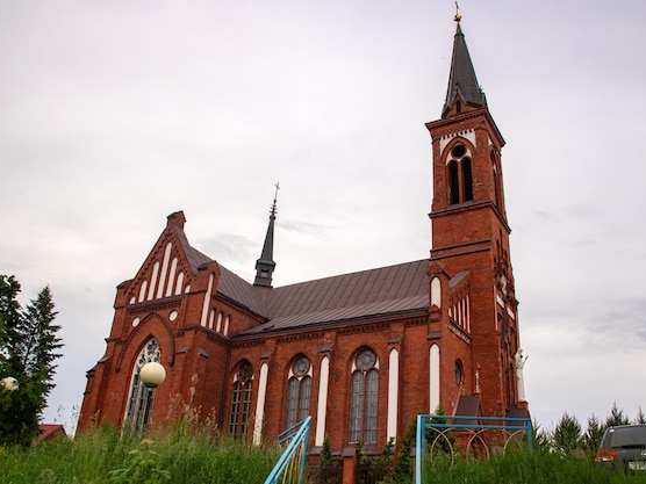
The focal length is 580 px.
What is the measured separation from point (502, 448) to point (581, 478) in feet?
7.11

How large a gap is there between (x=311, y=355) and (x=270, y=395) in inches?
113

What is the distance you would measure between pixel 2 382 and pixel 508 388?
2107 centimetres

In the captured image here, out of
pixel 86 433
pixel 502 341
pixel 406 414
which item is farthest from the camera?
pixel 502 341

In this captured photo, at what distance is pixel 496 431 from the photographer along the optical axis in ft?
57.1

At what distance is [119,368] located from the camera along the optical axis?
31241mm

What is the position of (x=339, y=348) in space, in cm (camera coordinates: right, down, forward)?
(80, 502, 2722)

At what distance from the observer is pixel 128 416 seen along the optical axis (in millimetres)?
30062

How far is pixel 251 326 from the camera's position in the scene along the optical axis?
33.3 metres

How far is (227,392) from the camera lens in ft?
99.3

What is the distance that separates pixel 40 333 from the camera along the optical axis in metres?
41.0

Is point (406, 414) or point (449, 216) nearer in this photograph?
point (406, 414)

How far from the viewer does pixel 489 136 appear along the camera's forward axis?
109 feet

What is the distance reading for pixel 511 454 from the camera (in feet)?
35.8

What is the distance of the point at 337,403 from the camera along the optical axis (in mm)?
25960

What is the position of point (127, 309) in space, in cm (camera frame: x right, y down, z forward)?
(-1093, 377, 3271)

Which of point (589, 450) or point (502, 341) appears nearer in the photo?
point (589, 450)

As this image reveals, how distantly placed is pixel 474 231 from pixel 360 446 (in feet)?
42.2

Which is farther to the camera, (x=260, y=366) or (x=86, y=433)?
(x=260, y=366)

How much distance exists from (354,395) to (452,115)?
1750 centimetres

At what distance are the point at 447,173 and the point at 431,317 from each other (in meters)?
11.2

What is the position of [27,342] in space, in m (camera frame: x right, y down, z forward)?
(-20.26, 6.94, 40.31)

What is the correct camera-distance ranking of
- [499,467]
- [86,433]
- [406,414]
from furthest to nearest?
[406,414], [86,433], [499,467]
